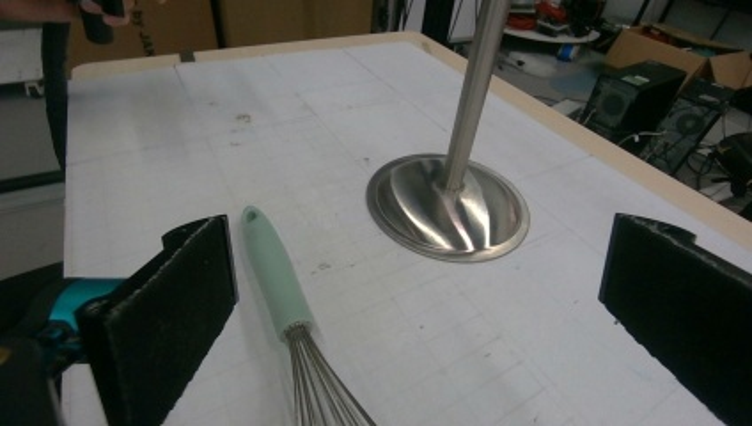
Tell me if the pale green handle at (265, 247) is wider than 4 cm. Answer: no
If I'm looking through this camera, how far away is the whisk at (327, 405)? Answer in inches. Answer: The camera is 8.2 in from the whisk at (327, 405).
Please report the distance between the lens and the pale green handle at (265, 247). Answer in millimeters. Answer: 264 mm or so.
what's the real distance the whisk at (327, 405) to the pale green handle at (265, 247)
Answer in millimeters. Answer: Around 110 mm, point to point.
